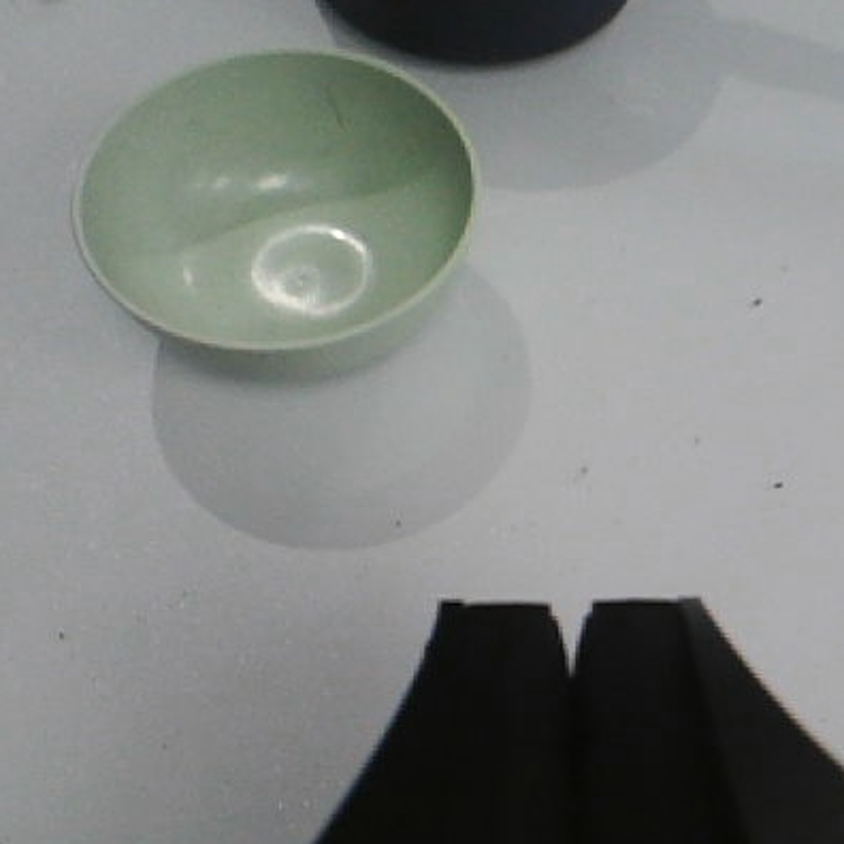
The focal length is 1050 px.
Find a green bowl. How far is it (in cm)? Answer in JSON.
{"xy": [276, 203], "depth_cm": 42.8}
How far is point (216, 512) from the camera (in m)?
0.358
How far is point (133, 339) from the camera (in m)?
0.391
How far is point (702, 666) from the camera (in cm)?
9.9
